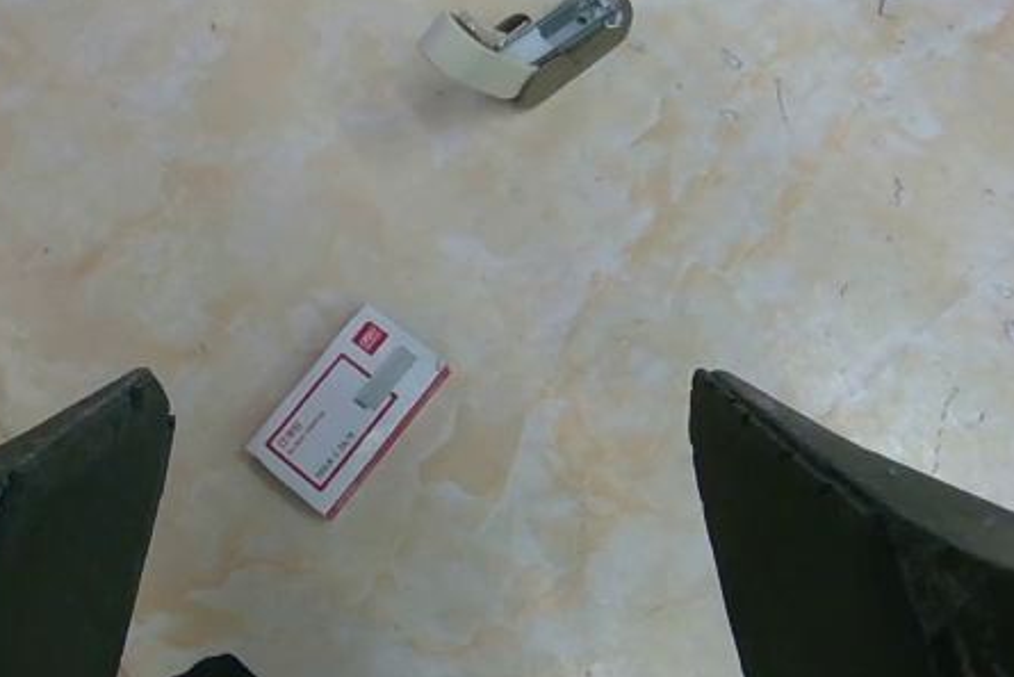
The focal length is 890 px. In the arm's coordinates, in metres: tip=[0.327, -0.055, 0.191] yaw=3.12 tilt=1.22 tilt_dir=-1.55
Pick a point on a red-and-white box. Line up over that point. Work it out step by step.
Red-and-white box: at (370, 384)
Spot straight below the gripper: (488, 504)
Offset right in the picture ≈ -0.040 m
Offset up in the picture ≈ 0.040 m
Picture right, in the arm's axes = (cos(yaw), sin(yaw)) = (cos(3.12), sin(3.12)) = (-1.000, 0.022)
Picture up, in the arm's axes = (-sin(yaw), cos(yaw)) = (-0.022, -1.000)
Move = offset right × picture right + offset up × picture up = -0.040 × (-1.000, 0.022) + 0.040 × (-0.022, -1.000) = (0.039, -0.041) m
New position = tip + move = (0.327, -0.055) + (0.039, -0.041) = (0.366, -0.096) m
Length of the move = √(0.039² + (-0.041)²) = 0.057 m
Lined up to begin with (within 0.02 m)? 0.057 ≥ 0.02, so no
